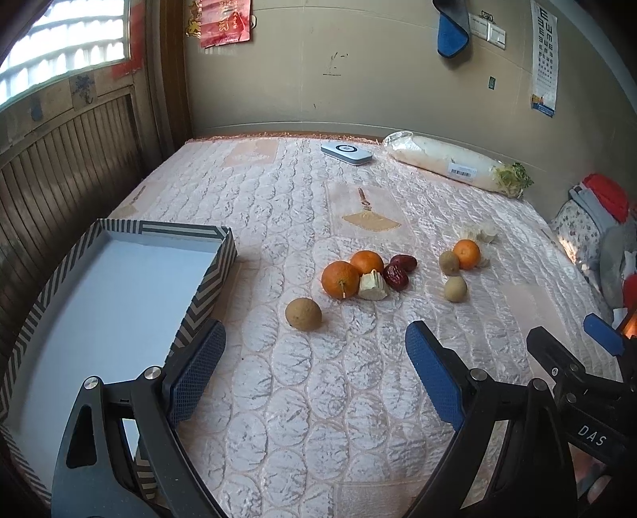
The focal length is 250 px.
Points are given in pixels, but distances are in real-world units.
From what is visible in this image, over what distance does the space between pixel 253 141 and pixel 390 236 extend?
0.40 m

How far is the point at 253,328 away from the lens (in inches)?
7.59

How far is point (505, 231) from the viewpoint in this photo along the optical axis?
31.4 cm

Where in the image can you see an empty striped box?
(100, 287)

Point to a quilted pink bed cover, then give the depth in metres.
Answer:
(319, 399), 0.155 metres

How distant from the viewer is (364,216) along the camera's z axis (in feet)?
1.03

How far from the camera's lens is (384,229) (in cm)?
29.4

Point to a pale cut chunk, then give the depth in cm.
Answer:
(372, 286), 20.1 cm

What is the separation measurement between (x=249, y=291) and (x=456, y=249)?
22.7cm

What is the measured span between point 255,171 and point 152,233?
0.703 feet

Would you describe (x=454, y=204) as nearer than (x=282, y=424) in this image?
No

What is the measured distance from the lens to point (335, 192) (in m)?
0.35

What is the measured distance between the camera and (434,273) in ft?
0.81

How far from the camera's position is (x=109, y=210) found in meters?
0.42

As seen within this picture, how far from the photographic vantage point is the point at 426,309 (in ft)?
0.69

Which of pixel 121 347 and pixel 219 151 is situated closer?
pixel 121 347

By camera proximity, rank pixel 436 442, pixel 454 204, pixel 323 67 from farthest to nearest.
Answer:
pixel 323 67 > pixel 454 204 > pixel 436 442

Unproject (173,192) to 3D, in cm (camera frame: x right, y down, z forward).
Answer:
(-23.6, -11.4, 35.0)

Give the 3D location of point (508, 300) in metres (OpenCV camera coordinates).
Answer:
(0.224, 0.046, 0.217)

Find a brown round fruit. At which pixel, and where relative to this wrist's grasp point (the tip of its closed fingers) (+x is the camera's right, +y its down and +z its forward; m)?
(303,314), offset (-0.009, 0.005, 0.051)

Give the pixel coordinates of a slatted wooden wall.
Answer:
(60, 167)

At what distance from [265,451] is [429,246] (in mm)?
272
